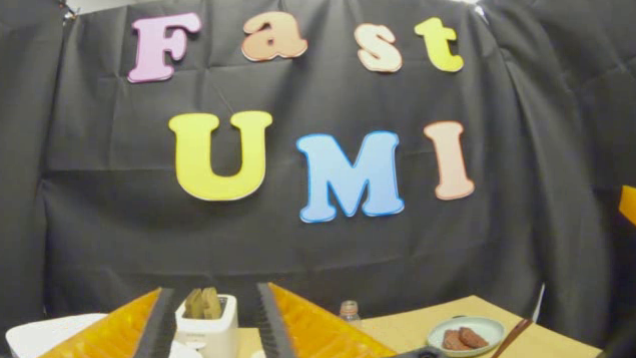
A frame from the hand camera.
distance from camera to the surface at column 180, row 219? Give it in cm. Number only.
96.0
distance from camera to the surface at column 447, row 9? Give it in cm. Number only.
126.3
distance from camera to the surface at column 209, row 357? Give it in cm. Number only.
52.4
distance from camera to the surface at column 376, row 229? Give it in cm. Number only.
105.9
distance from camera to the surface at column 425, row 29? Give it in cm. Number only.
121.2
